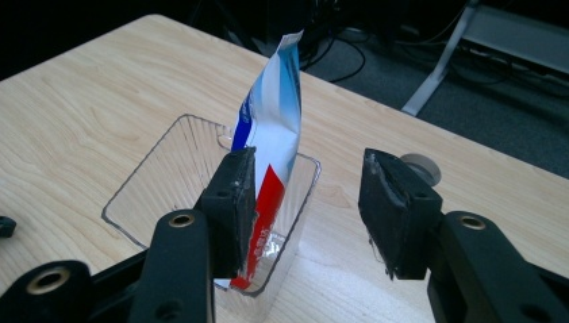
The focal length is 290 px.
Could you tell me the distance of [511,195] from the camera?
31.8 centimetres

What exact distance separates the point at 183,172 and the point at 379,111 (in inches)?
10.94

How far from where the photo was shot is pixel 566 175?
118.1 centimetres

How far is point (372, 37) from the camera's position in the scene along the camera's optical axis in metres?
1.81

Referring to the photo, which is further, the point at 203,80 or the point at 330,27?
the point at 330,27

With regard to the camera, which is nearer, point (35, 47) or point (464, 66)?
point (35, 47)

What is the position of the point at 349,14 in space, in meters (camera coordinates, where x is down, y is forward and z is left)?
(-0.876, 1.740, -0.386)

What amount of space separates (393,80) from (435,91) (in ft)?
0.70

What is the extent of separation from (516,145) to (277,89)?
4.991ft

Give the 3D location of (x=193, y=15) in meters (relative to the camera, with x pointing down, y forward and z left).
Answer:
(-0.681, 1.364, 0.422)

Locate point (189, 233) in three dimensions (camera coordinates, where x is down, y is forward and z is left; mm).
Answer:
(16, 66, 21)

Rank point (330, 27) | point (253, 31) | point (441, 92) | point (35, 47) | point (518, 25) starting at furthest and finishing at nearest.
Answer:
point (330, 27)
point (253, 31)
point (441, 92)
point (518, 25)
point (35, 47)

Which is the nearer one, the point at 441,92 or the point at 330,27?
the point at 441,92

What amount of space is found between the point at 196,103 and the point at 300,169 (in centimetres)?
25.4

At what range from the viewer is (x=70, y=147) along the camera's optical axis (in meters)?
0.34

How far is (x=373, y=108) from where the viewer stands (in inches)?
15.84

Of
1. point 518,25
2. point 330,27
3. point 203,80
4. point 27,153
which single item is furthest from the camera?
point 330,27

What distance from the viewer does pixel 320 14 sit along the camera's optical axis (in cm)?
165.1

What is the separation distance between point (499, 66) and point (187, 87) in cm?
189.9

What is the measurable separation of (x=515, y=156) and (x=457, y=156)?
3.840ft

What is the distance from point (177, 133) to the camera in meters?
0.21

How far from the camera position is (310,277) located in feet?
0.84

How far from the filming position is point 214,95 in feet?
1.35
